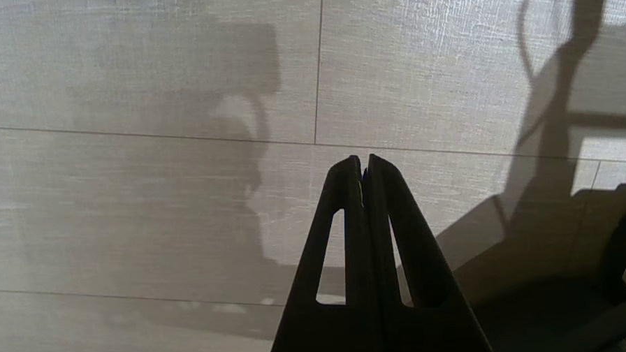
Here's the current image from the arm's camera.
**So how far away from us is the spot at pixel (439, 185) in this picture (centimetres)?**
45.2 cm

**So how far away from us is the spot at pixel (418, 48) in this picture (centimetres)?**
40.3 cm

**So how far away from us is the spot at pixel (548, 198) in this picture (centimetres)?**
45.3 cm

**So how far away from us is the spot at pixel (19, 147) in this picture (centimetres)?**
45.4 cm

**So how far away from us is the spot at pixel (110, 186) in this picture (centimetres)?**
46.6 cm

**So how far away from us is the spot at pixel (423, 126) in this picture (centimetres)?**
43.0 cm

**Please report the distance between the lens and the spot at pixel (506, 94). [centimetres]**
41.5 cm

